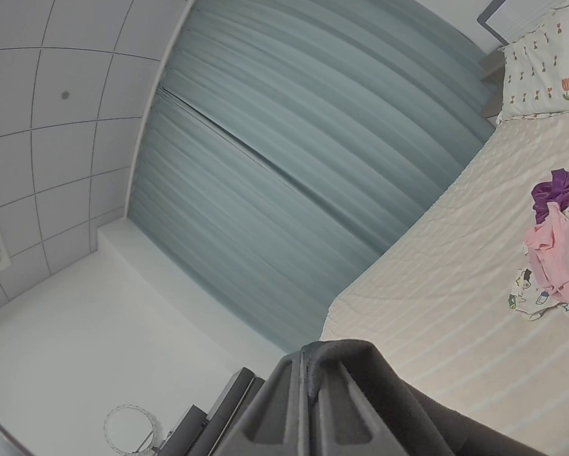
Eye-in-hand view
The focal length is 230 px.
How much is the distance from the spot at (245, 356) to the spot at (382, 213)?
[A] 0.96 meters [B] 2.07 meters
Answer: [B] 2.07 meters
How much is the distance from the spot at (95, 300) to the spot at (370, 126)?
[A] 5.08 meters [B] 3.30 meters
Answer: [B] 3.30 meters
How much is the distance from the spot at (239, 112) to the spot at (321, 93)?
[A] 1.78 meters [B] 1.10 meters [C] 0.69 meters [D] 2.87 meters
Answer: [C] 0.69 meters
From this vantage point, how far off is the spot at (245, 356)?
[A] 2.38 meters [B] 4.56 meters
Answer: [A] 2.38 meters
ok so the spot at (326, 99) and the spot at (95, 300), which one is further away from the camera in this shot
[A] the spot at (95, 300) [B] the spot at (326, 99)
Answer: [A] the spot at (95, 300)
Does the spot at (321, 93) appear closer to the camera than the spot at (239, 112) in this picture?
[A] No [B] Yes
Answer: [B] Yes
